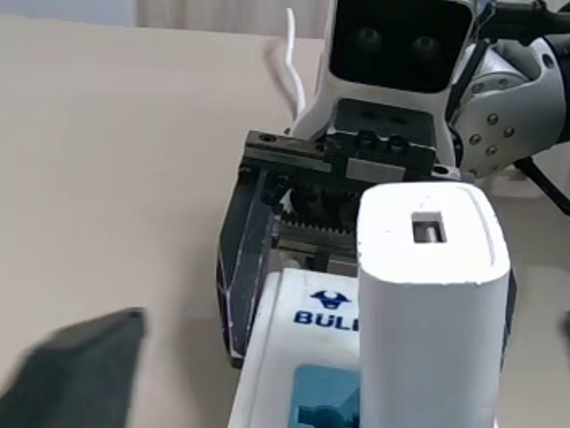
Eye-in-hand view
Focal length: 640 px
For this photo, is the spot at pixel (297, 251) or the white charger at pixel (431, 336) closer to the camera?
white charger at pixel (431, 336)
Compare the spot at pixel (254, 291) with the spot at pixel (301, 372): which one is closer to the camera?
spot at pixel (301, 372)
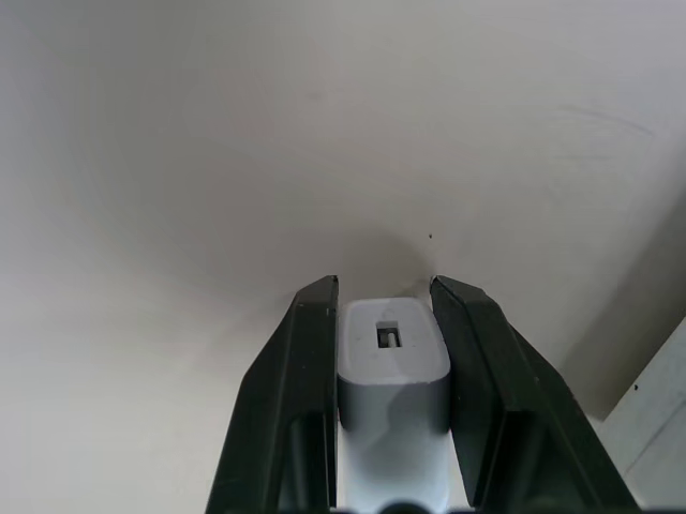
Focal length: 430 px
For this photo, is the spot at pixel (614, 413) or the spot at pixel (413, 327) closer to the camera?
spot at pixel (413, 327)
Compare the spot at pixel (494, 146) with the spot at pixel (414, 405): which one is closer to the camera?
spot at pixel (414, 405)
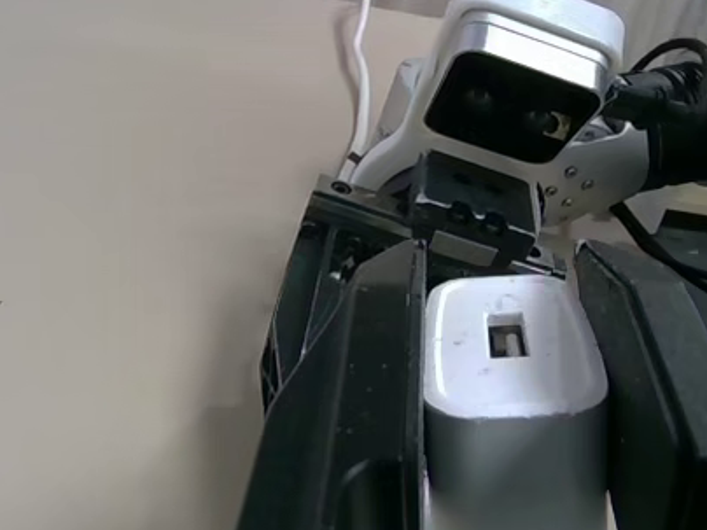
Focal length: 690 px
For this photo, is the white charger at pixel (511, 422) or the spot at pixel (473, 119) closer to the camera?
white charger at pixel (511, 422)
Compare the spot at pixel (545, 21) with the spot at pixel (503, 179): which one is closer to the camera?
spot at pixel (545, 21)
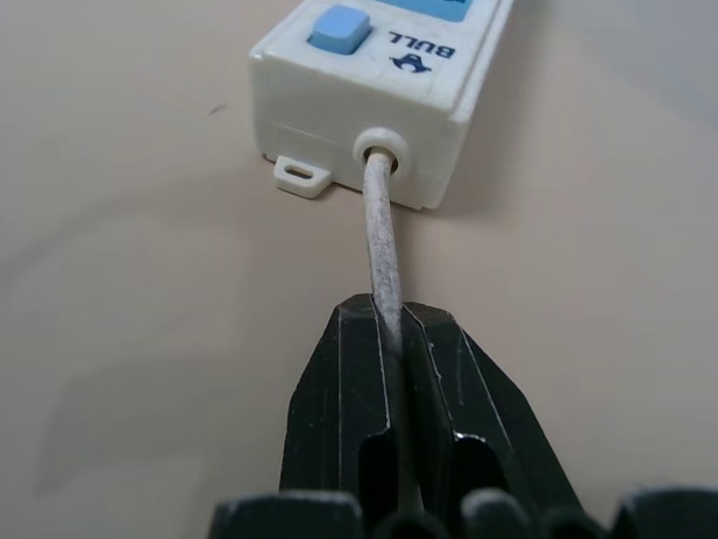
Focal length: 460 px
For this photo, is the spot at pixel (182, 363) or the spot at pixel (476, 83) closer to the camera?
spot at pixel (182, 363)
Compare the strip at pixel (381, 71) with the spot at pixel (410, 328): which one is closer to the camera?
spot at pixel (410, 328)
